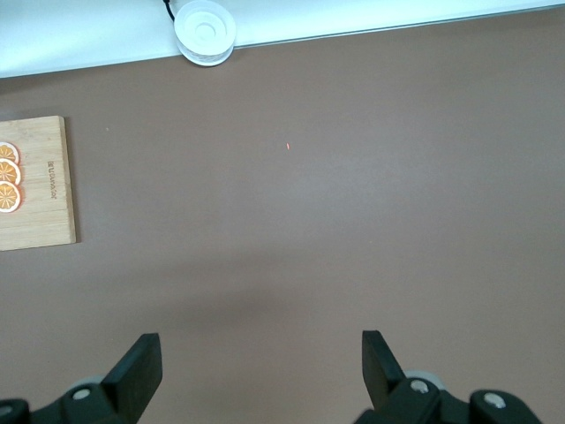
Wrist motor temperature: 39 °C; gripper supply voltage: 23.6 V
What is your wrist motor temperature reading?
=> 39 °C
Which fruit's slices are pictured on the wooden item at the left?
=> Orange
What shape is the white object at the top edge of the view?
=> Round
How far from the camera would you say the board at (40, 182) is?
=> 24.5 inches
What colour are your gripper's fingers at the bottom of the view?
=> Black
